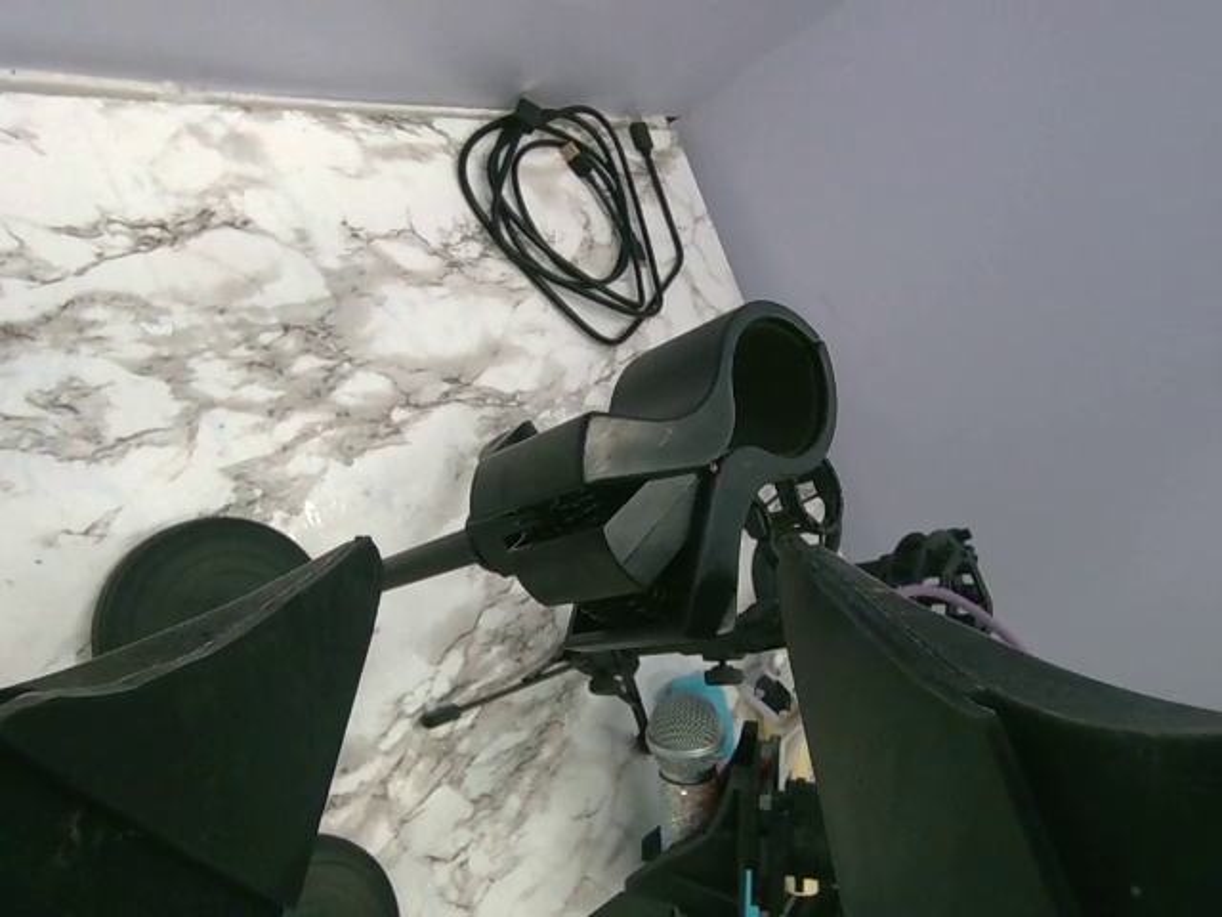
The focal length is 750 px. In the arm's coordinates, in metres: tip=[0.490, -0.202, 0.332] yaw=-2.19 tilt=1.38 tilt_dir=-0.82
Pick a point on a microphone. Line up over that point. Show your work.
Microphone: pixel (690, 793)
Spot straight below the gripper: (584, 561)
Offset right in the image ≈ 0.323 m
Offset up in the image ≈ -0.041 m
Image right, in the arm's axes = (cos(yaw), sin(yaw)) = (cos(-2.19), sin(-2.19)) = (-0.580, -0.814)
Image up, in the arm's axes = (-sin(yaw), cos(yaw)) = (0.814, -0.580)
Move = offset right × image right + offset up × image up = 0.323 × (-0.580, -0.814) + (-0.041) × (0.814, -0.580) = (-0.221, -0.239) m
Target = tip + move = (0.490, -0.202) + (-0.221, -0.239) = (0.269, -0.441) m
Distance to move = √((-0.221)² + (-0.239)²) = 0.326 m
Lined up already (within 0.02 m)? 0.326 ≥ 0.02, so no
